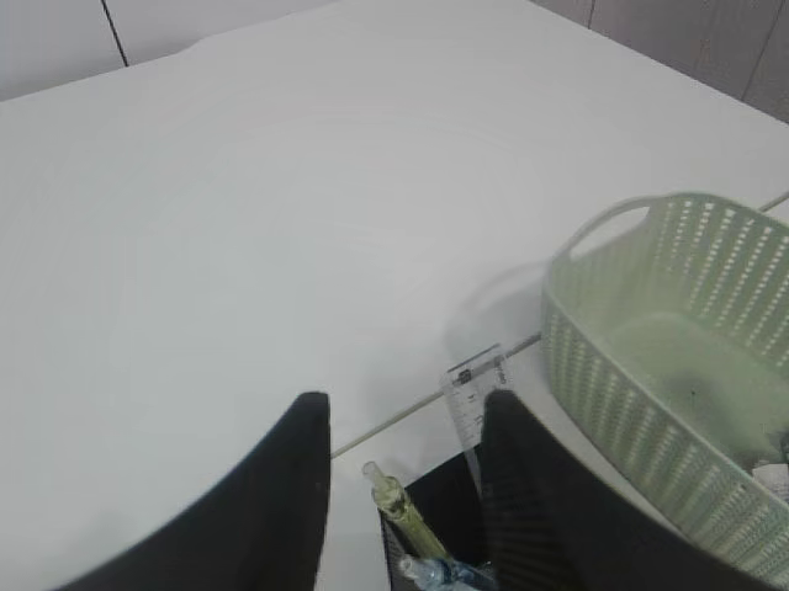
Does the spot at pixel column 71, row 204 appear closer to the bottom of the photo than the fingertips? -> No.
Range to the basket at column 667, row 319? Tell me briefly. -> The depth is 427 millimeters.
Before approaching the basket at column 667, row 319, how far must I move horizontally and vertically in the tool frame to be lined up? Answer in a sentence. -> The gripper should go 186 millimeters to the right and 109 millimeters down.
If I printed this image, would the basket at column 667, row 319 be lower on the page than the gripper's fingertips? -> No.
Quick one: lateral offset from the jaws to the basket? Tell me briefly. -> That's 186 millimeters to the right.
